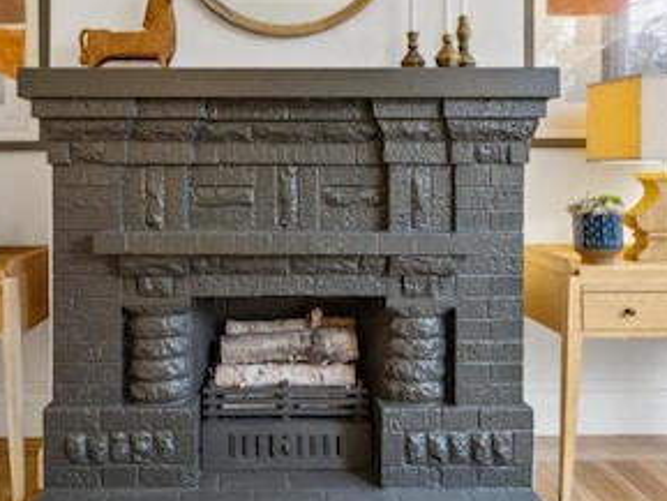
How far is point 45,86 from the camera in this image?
2.08 metres

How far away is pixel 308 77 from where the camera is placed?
213 cm

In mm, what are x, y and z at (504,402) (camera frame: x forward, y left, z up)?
(2378, -527, -474)

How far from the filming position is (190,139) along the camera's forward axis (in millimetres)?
2190

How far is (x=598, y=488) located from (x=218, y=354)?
1362 millimetres

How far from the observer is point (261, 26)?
243 centimetres

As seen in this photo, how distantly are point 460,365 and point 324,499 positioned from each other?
587mm

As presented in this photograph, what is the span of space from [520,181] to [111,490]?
160 cm

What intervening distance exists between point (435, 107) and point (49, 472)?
1643 mm

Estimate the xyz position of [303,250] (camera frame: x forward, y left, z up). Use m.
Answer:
(2.19, 0.10, 0.00)

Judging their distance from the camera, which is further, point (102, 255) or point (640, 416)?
point (640, 416)

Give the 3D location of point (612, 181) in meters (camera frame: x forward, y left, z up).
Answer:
(3.00, -1.10, 0.28)

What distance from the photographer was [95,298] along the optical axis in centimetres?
224

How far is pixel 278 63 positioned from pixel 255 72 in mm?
379

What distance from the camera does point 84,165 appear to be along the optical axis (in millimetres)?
2194

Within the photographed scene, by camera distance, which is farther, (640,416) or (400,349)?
(640,416)

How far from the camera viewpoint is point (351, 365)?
97.4 inches

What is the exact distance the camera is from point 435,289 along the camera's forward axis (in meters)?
2.33

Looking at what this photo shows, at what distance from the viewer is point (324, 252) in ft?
7.25

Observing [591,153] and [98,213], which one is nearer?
[98,213]

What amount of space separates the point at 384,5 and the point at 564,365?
1321mm
